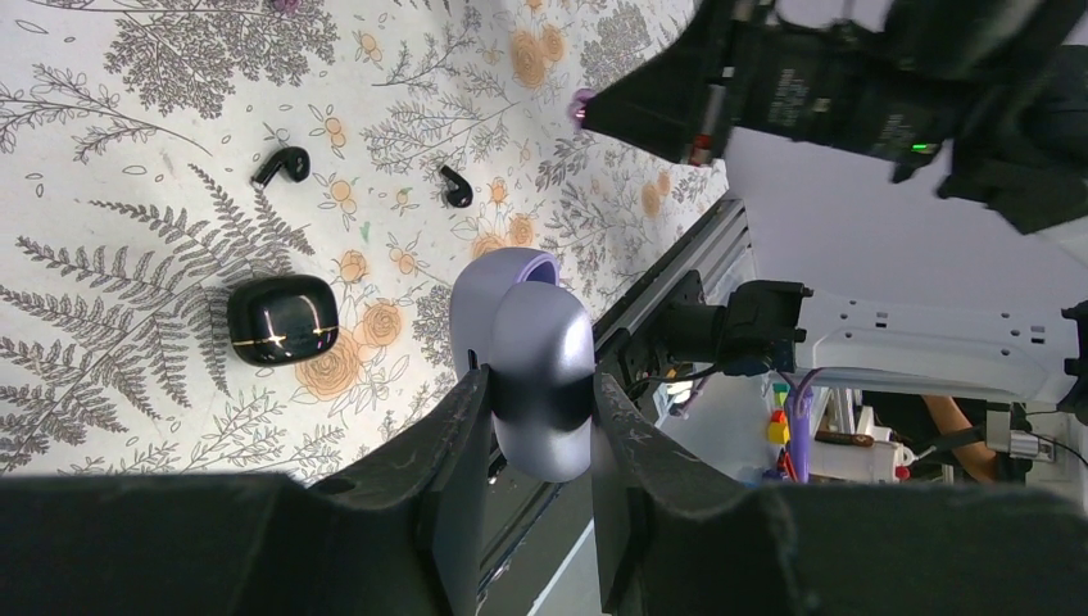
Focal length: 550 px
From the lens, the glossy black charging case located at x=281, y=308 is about 26.9 centimeters away.
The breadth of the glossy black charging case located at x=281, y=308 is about 5.1 centimeters.
